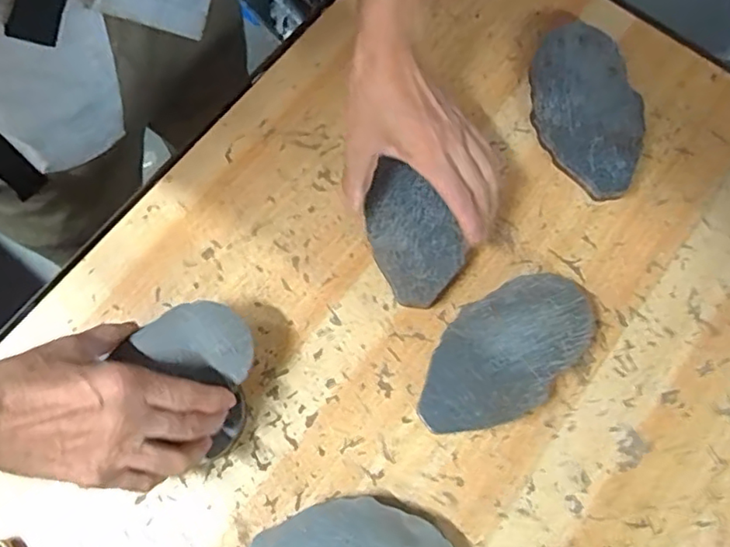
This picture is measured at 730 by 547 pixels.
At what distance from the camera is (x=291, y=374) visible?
1.601 feet

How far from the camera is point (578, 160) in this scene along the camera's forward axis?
524 mm

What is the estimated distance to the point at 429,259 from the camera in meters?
0.49

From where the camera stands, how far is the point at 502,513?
45.7 centimetres

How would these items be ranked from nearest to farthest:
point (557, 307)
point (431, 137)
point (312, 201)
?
point (431, 137), point (557, 307), point (312, 201)

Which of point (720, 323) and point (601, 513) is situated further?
point (720, 323)

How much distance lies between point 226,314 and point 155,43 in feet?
1.04

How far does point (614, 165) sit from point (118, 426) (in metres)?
0.45

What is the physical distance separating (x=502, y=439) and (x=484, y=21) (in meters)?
0.41

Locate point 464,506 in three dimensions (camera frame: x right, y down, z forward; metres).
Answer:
(0.077, 0.181, 0.459)

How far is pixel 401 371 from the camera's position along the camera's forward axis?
1.607 ft

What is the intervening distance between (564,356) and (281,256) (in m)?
0.25

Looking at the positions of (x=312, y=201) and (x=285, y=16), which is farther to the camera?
(x=285, y=16)

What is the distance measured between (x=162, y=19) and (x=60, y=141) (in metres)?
0.15

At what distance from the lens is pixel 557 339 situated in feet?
1.56

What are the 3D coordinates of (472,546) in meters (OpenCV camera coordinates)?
(0.082, 0.208, 0.451)

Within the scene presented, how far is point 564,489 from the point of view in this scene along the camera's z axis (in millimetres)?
463

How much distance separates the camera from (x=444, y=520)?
455 mm

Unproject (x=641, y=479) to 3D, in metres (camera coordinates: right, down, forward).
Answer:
(0.217, 0.161, 0.463)

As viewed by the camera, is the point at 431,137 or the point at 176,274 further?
the point at 176,274

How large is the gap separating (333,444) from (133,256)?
0.24m

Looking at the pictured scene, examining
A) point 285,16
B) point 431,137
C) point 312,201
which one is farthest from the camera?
point 285,16

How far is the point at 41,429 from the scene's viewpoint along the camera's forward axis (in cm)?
34.4
